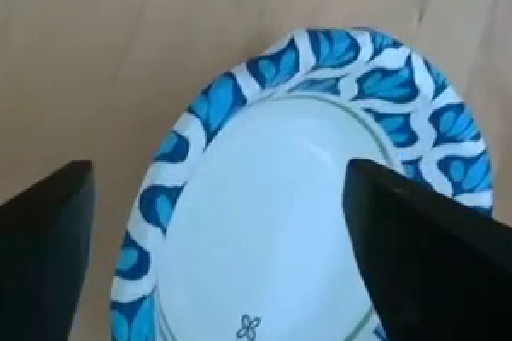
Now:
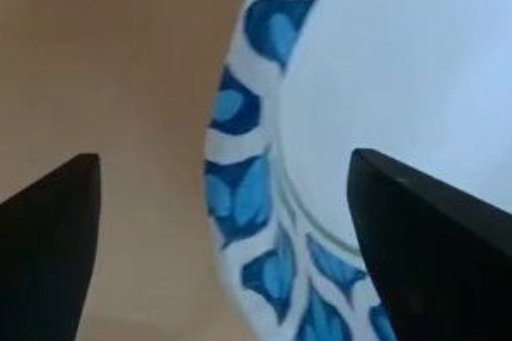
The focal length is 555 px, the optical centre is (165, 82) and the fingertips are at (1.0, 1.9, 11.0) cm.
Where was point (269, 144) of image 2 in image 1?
[154, 288]
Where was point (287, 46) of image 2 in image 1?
[166, 218]
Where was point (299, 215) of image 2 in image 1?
out of view
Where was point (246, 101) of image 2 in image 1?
[140, 255]
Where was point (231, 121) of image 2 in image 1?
[130, 270]
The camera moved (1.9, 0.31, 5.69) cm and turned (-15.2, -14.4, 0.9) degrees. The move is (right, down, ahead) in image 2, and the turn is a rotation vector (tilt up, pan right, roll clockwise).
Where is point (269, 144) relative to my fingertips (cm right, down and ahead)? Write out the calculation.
Same point in image 1: (154, 288)
Lens distortion: small
Without the rotation = (154, 288) rotated by (15.2, 14.4, -0.9) degrees = (295, 134)
Shift in x = 295 - 269 = 26 px
Pixels from centre = 295 - 165 = 130 px
Depth = (focal length × move right - pixels from centre × move ahead) / shift = (555 × 1.9 - 130 × 5.69) / 26 = (1054.5 - 739.7) / 26 = 314.8 / 26 = 12.1 cm
Right of the camera = (x - centre x) × depth / focal length = (269 - 165) × 12.1 / 555 = 2.3 cm
Down from the camera = (y - centre y) × depth / focal length = (144 - 82) × 12.1 / 555 = 1.4 cm
From the fingertips = (right, down, depth) - fingertips = (2.3, 1.4, 12.1) - (1.0, 1.9, 11.0) = (1.3, -0.5, 1.1) cm
Is that point where the fingertips would close? maybe
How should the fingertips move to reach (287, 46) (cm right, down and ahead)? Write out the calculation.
Same point in image 1: (166, 218)
Lens distortion: small
Without the rotation = (166, 218) rotated by (15.2, 14.4, -0.9) degrees = (308, 68)
Shift in y = 68 - 46 = 22 px
Pixels from centre = 68 - 82 = -14 px
Depth = (focal length × move down - pixels from centre × move ahead) / shift = (555 × 0.31 - (-14) × 5.69) / 22 = (172.05 - (-79.66)) / 22 = 251.71 / 22 = 11.4 cm
Right of the camera = (x - centre x) × depth / focal length = (287 - 165) × 11.4 / 555 = 2.5 cm
Down from the camera = (y - centre y) × depth / focal length = (46 - 82) × 11.4 / 555 = -0.7 cm
From the fingertips = (right, down, depth) - fingertips = (2.5, -0.7, 11.4) - (1.0, 1.9, 11.0) = (1.5, -2.6, 0.4) cm
Is that point where the fingertips would close? no
